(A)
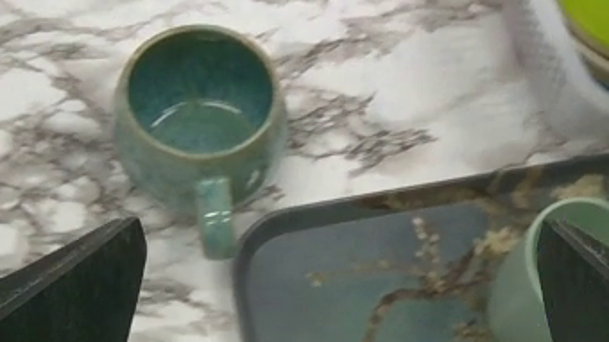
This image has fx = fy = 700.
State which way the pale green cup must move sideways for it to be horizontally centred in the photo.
Left
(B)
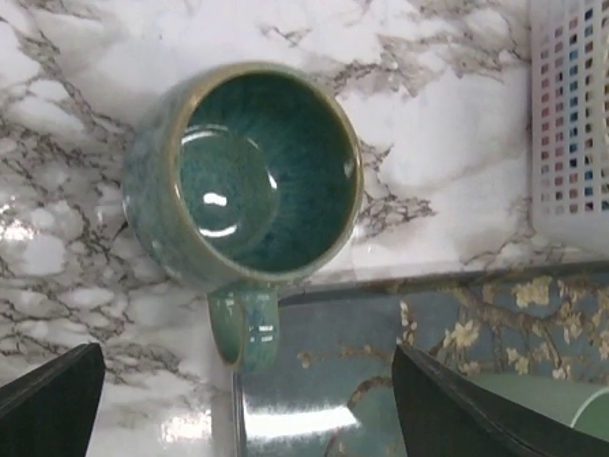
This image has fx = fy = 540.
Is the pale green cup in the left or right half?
Right
